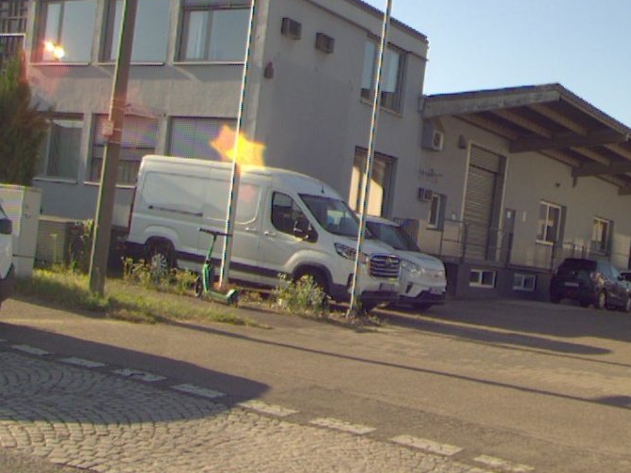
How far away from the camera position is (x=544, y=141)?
111 ft

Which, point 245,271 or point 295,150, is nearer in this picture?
point 245,271

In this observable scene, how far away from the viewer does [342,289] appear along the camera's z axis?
16.5 meters

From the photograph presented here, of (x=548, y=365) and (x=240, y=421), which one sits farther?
(x=548, y=365)

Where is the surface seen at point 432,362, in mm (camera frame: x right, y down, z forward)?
(1522, 1569, 11885)

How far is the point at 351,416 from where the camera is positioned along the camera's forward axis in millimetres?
7791

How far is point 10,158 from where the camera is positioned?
71.2 feet

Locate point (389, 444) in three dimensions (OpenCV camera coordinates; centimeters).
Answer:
(56, 149, 684)

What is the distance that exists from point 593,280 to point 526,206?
23.4 ft

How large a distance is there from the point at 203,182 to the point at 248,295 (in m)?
2.51

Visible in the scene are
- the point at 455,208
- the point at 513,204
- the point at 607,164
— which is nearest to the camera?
the point at 455,208

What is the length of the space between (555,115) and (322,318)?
1761cm

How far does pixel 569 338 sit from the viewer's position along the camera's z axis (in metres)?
17.2

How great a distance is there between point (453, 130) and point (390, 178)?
4.02 m

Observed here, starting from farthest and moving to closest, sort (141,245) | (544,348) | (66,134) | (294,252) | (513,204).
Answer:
(513,204) > (66,134) > (141,245) > (294,252) > (544,348)

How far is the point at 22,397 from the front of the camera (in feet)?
24.3

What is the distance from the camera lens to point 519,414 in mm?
8436

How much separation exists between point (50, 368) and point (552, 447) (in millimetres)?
4646

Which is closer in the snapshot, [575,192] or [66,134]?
[66,134]

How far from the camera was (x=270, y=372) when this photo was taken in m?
9.44

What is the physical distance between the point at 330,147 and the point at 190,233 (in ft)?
24.8

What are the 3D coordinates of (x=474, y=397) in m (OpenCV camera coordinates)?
(1.59, 1.54, 9.10)

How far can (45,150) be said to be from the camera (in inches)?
1078
